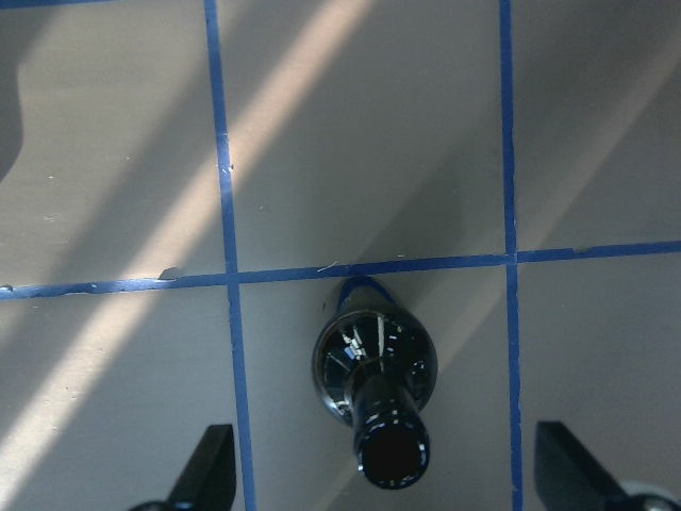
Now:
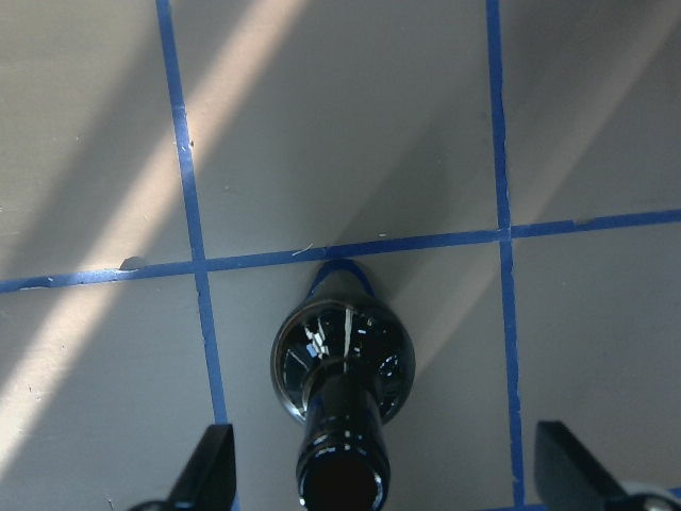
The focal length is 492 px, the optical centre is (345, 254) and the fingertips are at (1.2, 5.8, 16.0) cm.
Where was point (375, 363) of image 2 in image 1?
[404, 365]
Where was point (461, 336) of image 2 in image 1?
[468, 351]
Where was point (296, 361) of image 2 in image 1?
[336, 362]
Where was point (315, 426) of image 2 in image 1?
[365, 409]
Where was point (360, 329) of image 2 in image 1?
[391, 335]
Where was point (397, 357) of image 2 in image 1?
[423, 361]
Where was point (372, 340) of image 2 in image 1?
[403, 344]
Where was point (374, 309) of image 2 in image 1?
[402, 318]
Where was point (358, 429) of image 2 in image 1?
[403, 408]
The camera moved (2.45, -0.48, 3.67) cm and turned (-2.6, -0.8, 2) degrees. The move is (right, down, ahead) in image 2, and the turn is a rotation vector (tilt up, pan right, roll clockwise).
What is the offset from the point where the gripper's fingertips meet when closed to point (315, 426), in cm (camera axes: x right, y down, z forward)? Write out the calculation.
Match in image 1: (365, 409)
Lens distortion: small
Without the rotation = (365, 409) rotated by (2.6, 0.8, -2) degrees = (377, 384)
Parallax in x = 377 - 315 = 62 px
Pixels from centre = 377 - 345 = 32 px
Depth = (focal length * move right - pixels from centre * move ahead) / parallax = (492 * 2.45 - 32 * 3.67) / 62 = (1205.4 - 117.44) / 62 = 1087.96 / 62 = 17.5 cm
Right of the camera = (x - centre x) * depth / focal length = (315 - 345) * 17.5 / 492 = -1.1 cm
Down from the camera = (y - centre y) * depth / focal length = (426 - 254) * 17.5 / 492 = 6.1 cm
From the fingertips = (right, down, depth) - fingertips = (-1.1, 6.1, 17.5) - (1.2, 5.8, 16.0) = (-2.3, 0.3, 1.5) cm
Between the fingers? no
